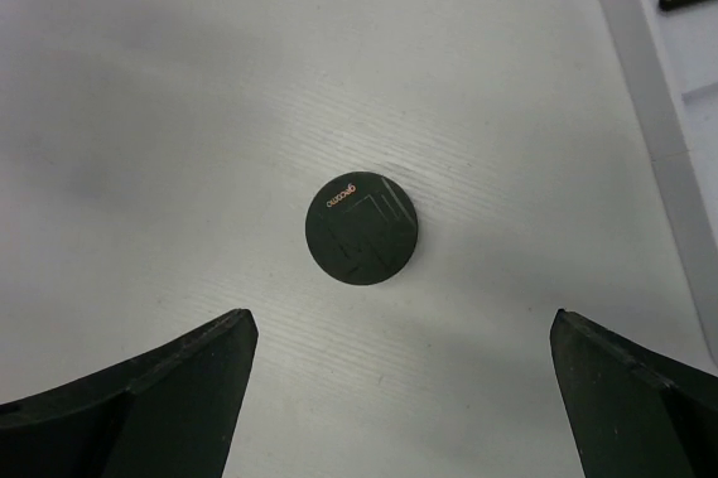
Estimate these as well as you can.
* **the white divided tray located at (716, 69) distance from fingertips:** 24 centimetres
